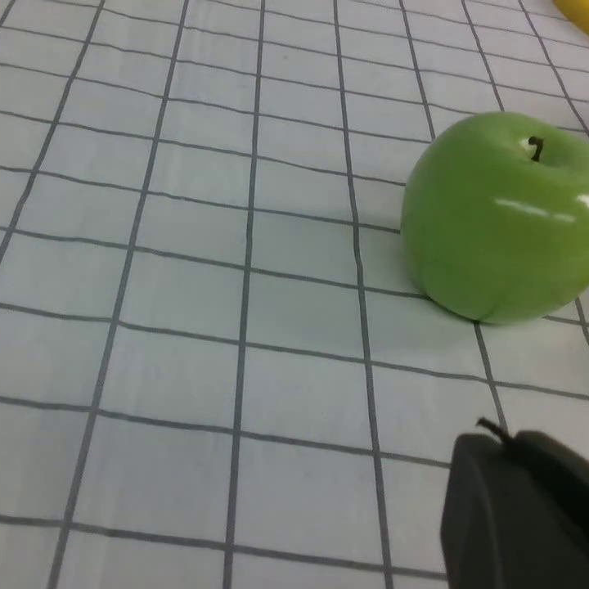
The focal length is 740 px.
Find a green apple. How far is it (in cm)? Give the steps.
Position in the image: (510, 227)
Endpoints: (467, 317), (549, 125)
Apparent size = sqrt((549 - 467)**2 + (317 - 125)**2) = 209 px
Physical size ~ 7.9 cm
Distance = focal length * physical size / apparent size = 740 * 7.9 / 209 = 28.0 cm
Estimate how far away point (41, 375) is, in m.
0.249
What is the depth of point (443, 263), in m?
0.283
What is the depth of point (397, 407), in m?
0.264
